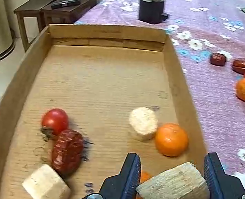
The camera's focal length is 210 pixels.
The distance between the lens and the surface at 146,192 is 9.5 centimetres.
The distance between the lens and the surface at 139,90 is 27.4 centimetres.
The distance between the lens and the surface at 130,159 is 11.3 centimetres.
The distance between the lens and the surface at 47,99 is 25.6 centimetres.
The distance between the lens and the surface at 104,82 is 28.3 centimetres.
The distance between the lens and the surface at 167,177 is 9.8 centimetres.
